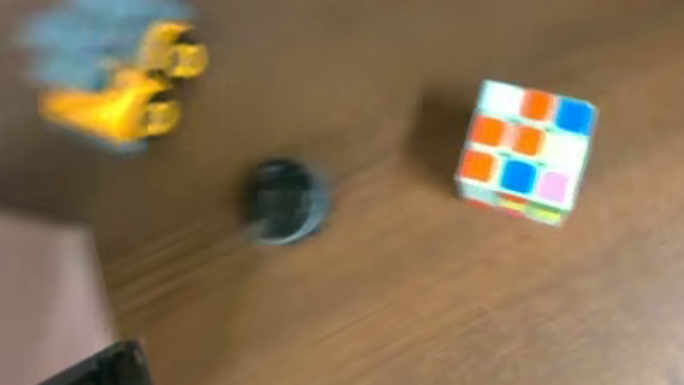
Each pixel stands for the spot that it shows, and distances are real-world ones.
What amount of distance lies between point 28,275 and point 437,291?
224 mm

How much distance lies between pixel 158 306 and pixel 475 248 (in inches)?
7.75

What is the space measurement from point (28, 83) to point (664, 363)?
17.89 inches

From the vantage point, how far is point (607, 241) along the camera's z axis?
0.30 metres

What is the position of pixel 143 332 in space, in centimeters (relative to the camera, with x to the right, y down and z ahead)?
(-11.9, 8.5, 36.2)

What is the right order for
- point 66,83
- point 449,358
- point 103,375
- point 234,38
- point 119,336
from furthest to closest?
1. point 234,38
2. point 119,336
3. point 66,83
4. point 449,358
5. point 103,375

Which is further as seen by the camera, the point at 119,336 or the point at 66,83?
the point at 119,336

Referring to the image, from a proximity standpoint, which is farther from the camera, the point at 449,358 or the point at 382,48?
the point at 382,48

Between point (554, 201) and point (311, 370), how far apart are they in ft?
0.55

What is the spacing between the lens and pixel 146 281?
36.9 centimetres

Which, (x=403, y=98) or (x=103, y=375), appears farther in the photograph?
(x=403, y=98)

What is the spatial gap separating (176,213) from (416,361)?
7.01 inches

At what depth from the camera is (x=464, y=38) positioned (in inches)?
13.65

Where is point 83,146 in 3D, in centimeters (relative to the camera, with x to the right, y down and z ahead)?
(-17.3, -3.2, 40.4)

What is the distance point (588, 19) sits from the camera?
328 millimetres

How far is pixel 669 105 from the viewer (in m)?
0.30

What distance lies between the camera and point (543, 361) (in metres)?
0.29

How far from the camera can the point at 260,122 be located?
1.220 feet

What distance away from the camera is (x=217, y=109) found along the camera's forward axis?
0.38m

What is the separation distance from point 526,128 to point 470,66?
0.09 meters

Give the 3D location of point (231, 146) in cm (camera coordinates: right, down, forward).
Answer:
(-7.0, -3.0, 37.4)

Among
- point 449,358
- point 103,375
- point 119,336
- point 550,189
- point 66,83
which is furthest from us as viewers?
point 119,336

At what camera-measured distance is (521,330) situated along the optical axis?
11.87 inches
